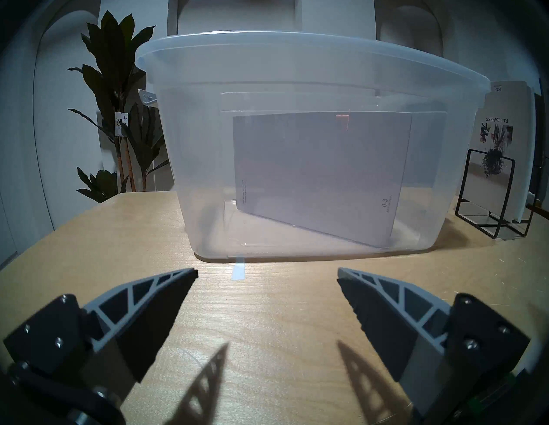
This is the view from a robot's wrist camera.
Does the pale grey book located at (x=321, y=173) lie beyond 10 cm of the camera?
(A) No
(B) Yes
B
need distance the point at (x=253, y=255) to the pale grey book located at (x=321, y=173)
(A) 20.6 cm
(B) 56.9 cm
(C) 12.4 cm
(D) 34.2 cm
C
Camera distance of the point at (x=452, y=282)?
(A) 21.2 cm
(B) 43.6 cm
A
